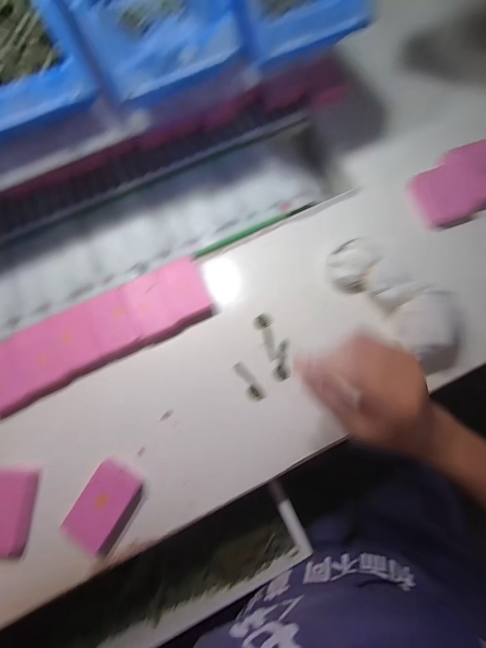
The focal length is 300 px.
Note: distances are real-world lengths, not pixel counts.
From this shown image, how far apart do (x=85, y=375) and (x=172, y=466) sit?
0.138 meters

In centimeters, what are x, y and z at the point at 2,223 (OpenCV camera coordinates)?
(-30.8, -12.9, 39.1)

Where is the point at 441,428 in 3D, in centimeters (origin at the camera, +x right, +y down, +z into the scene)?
(16.5, 8.6, 25.0)

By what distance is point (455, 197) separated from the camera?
0.369m

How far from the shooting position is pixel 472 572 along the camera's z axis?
32.1 cm

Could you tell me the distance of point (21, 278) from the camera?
369 mm

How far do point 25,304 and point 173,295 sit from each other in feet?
0.578

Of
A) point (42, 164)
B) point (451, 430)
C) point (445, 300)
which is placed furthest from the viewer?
point (445, 300)

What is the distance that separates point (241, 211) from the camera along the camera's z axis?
14.75 inches

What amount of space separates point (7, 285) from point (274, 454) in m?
0.367

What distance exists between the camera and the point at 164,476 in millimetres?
317

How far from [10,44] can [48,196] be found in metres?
0.168

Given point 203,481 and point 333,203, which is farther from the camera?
point 333,203

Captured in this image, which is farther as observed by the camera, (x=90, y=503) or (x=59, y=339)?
(x=59, y=339)

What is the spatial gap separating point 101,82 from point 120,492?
37.4 centimetres

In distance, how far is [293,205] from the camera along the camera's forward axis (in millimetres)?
382

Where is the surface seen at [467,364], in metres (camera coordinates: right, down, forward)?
(0.250, 0.044, 0.333)

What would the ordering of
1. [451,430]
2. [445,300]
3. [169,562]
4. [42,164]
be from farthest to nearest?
[169,562], [445,300], [42,164], [451,430]

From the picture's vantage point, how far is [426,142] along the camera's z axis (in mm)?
399

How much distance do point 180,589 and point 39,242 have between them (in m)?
0.457

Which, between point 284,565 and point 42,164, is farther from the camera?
point 284,565

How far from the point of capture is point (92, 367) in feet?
1.098

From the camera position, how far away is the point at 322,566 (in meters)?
0.326
